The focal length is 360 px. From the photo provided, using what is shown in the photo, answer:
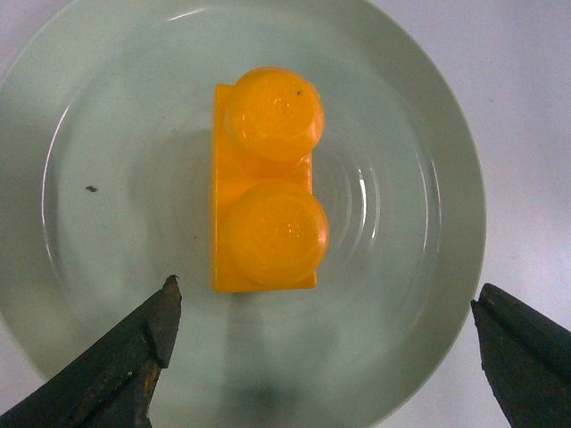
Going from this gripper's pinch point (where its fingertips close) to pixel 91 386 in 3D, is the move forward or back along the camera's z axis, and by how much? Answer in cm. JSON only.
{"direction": "back", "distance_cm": 3.5}

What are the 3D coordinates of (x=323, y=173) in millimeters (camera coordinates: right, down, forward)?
(13, -20, 151)

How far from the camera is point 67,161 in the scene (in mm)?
124

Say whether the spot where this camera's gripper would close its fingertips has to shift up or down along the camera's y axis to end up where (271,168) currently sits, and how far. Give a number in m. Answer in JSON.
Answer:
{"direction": "up", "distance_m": 0.037}

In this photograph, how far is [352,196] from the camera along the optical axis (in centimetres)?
15.3

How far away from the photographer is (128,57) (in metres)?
0.132

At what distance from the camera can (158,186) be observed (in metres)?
0.132

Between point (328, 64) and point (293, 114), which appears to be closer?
point (293, 114)

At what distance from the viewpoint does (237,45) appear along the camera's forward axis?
5.81 inches

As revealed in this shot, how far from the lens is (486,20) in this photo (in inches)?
7.62

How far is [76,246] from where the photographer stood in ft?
0.398

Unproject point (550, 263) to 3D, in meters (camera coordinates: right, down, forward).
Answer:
(0.129, 0.021, 0.179)

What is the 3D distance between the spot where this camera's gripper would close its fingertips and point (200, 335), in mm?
54

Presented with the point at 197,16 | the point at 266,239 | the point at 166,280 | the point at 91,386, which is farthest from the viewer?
the point at 197,16

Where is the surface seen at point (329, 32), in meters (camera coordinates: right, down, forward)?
(0.016, -0.082, 0.156)

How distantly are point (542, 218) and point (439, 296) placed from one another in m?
0.078

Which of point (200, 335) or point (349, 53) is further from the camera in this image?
point (349, 53)

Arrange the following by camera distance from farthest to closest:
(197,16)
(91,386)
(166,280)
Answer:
(197,16) > (166,280) > (91,386)

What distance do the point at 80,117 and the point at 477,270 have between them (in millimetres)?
167

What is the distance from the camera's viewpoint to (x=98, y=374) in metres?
0.068

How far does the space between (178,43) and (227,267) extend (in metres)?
0.098

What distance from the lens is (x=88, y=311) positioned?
0.392 feet

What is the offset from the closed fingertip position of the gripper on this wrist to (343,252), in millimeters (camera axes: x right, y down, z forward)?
(12, -10, 48)

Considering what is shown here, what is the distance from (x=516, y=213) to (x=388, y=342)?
95mm

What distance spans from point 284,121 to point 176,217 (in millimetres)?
64
